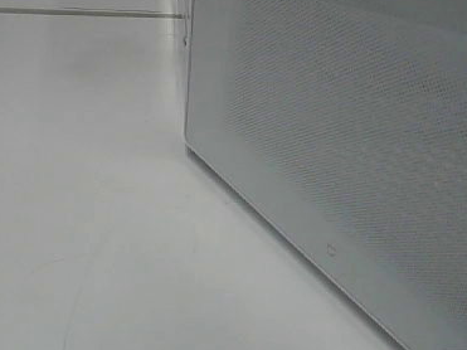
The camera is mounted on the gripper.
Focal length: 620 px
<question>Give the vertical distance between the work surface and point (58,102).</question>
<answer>0.0 cm</answer>
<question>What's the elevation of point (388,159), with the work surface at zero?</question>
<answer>13.2 cm</answer>
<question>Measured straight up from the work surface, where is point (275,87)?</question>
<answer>12.4 cm</answer>
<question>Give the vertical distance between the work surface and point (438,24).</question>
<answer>21.3 cm</answer>
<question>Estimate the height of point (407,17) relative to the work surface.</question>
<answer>20.8 cm</answer>
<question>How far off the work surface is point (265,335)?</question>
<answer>0.0 cm</answer>
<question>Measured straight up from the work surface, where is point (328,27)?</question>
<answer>18.1 cm</answer>
